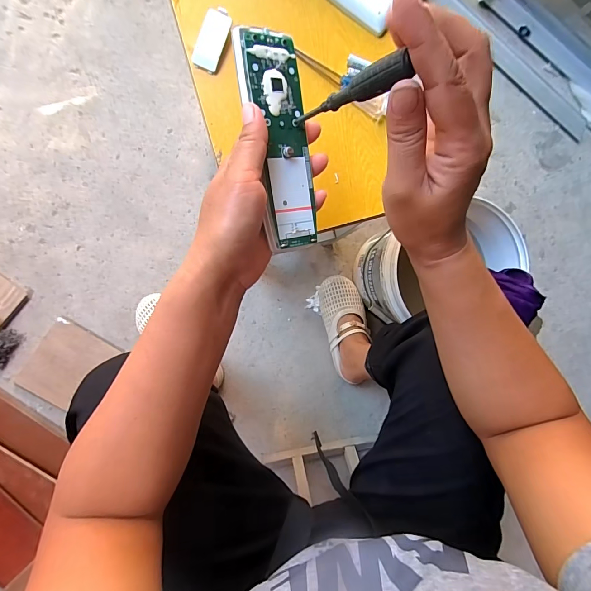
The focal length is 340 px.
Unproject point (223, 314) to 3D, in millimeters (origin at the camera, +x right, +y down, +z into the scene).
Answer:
(-53, 14, 252)

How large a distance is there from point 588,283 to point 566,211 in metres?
0.21

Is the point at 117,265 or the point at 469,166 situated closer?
the point at 469,166

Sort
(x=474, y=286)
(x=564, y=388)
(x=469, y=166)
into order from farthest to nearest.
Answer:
(x=564, y=388) → (x=474, y=286) → (x=469, y=166)

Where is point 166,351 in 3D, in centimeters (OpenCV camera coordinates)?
(-9.0, 3.9, 23.8)

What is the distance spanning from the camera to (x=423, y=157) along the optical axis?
0.663 feet

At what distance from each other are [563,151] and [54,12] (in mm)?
1259

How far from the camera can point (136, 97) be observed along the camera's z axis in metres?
0.76

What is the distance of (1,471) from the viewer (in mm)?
712

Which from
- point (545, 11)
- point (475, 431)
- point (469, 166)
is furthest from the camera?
point (545, 11)

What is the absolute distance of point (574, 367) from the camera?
3.018 feet

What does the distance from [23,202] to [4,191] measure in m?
0.04

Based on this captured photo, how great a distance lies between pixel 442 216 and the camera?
218 millimetres

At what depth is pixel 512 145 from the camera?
2.871ft

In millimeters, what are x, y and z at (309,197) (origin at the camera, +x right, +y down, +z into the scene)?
(11, -79, 275)

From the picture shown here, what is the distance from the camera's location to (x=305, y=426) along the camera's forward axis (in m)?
0.82

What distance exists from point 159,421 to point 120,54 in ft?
2.83

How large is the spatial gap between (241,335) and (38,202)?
52.7 cm

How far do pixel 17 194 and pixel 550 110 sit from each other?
1308 mm

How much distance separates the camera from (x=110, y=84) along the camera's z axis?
2.480 feet

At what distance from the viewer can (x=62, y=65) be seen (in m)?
0.73

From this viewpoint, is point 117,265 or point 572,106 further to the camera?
point 572,106

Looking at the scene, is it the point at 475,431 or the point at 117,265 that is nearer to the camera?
the point at 475,431
